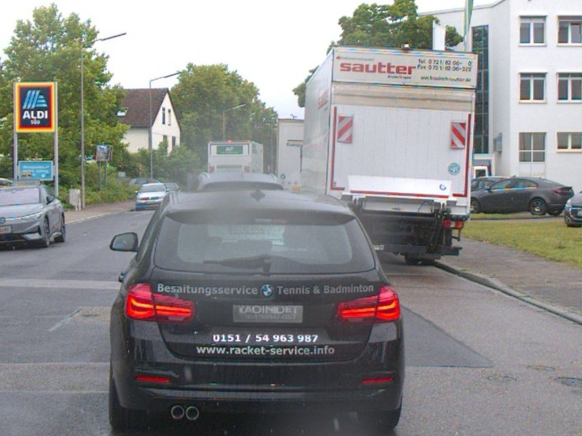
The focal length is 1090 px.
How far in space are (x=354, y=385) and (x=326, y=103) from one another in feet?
45.1

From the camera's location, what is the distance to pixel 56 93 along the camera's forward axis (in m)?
55.1

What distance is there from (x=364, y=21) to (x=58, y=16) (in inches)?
888

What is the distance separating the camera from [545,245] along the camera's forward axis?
23.1 meters

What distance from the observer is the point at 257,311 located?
5.82m

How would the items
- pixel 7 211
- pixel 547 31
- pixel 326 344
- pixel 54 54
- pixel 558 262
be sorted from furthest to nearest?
pixel 547 31 > pixel 54 54 > pixel 7 211 > pixel 558 262 > pixel 326 344

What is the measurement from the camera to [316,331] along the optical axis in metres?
5.95

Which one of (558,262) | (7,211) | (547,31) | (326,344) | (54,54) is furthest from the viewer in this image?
(547,31)

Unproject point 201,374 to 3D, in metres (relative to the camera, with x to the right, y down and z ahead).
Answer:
(-0.47, 0.79, 5.77)

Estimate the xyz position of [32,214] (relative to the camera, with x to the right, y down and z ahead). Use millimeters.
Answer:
(-6163, -67, 25683)

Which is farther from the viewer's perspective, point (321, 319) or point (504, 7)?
point (504, 7)

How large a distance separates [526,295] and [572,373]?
6.57 meters

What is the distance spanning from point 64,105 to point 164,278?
62.8 meters

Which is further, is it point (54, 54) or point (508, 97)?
point (508, 97)

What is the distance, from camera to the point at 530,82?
72.2 metres

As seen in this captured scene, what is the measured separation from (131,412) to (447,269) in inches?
608

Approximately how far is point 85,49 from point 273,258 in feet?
206

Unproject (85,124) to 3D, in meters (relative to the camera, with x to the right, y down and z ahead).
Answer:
(-12.53, -5.45, 65.50)

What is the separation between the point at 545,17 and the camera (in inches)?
2832

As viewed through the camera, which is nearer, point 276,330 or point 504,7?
point 276,330

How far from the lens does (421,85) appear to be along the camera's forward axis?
19.2m

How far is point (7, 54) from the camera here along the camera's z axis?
64.8m

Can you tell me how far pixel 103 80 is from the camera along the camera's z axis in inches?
2614
